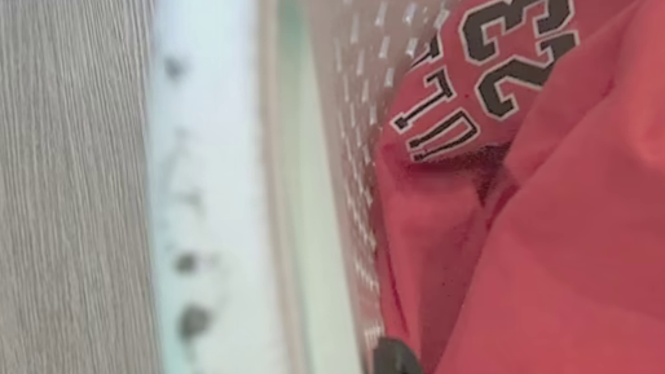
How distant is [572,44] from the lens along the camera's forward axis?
16.6 centimetres

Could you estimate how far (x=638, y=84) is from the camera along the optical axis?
122mm

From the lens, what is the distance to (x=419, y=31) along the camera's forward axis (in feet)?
0.56

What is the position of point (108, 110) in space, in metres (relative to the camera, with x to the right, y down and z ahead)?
(-0.130, -0.043, 0.382)

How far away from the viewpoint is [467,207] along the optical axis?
17.2cm

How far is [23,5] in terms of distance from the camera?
0.40m

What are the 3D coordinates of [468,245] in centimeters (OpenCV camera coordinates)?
(3.6, 1.5, 16.6)

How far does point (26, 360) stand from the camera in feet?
1.14

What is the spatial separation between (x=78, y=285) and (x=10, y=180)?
0.235 feet

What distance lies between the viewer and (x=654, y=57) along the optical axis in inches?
4.88

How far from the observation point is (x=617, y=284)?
0.437ft

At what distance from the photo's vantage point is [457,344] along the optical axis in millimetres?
142

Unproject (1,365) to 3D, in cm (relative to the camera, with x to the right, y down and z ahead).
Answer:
(-18.4, 9.9, 34.7)
